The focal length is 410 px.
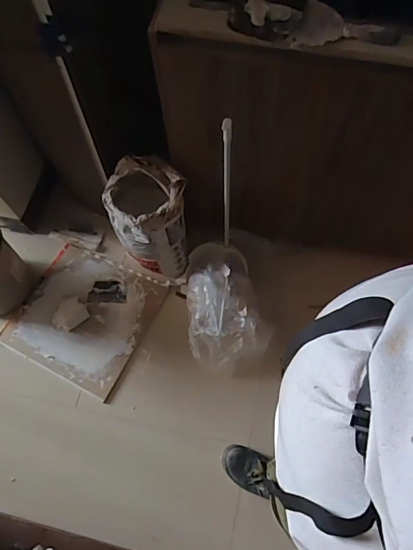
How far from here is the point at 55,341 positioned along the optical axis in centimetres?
143.5

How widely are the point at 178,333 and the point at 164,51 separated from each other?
854 mm

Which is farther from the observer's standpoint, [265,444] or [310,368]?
[265,444]

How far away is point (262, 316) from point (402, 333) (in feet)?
3.715

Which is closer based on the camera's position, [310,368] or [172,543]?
[310,368]

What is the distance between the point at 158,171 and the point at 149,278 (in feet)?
1.437

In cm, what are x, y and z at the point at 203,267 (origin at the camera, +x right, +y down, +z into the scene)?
(-0.8, -2.5, 146.2)

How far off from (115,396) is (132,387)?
6.0 cm

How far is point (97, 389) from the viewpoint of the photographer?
135.2 cm

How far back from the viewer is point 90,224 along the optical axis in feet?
5.513

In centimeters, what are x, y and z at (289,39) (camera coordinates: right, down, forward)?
(16.5, -46.1, 83.6)

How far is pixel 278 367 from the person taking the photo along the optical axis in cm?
135.1

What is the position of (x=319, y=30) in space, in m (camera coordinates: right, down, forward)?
(0.221, -0.474, 0.825)

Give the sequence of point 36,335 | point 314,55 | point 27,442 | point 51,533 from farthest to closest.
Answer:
point 36,335
point 27,442
point 51,533
point 314,55

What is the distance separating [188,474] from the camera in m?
1.249

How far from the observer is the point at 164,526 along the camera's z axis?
118.1 cm

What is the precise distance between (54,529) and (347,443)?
1.190 meters

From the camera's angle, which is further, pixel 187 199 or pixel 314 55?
pixel 187 199

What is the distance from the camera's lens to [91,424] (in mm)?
1312

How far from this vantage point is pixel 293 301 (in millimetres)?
1370

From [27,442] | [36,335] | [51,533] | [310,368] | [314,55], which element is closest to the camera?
[310,368]

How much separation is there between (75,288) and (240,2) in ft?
3.370

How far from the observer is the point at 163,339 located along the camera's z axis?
142.6cm
